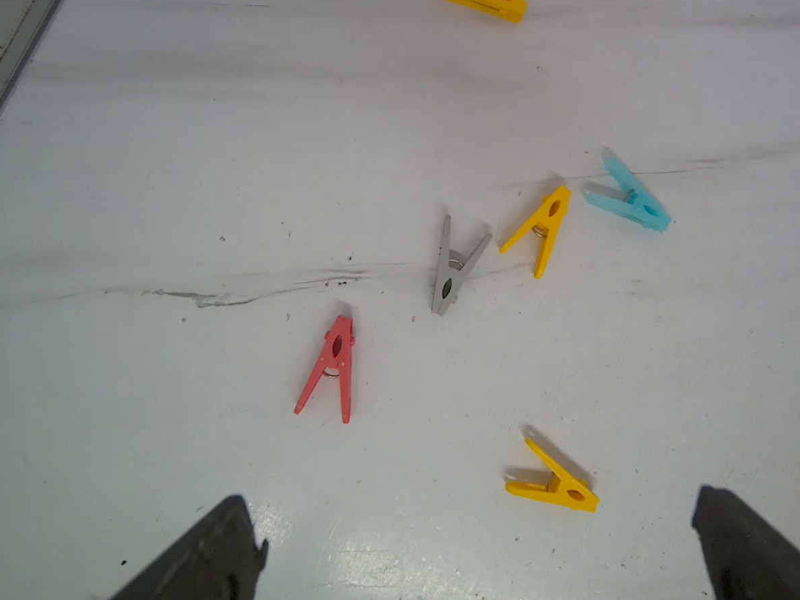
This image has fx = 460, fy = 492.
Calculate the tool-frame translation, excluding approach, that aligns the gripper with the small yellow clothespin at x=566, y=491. Move 6.5 cm right and 15.5 cm down.
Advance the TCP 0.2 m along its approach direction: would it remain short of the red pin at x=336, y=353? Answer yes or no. no
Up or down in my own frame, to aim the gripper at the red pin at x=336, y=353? It's down.
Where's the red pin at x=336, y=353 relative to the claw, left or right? I'd say left.
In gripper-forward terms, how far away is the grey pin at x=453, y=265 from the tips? Close to 18.3 cm.
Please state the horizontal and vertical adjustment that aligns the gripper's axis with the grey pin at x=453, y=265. Move 0.2 cm left and 4.6 cm down.
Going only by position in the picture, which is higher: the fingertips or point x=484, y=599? In the picture, the fingertips appear higher than point x=484, y=599.
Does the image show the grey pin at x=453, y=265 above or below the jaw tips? In the image, the grey pin at x=453, y=265 is above the jaw tips.
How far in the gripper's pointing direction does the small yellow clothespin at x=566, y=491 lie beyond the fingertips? 11.9 cm more.
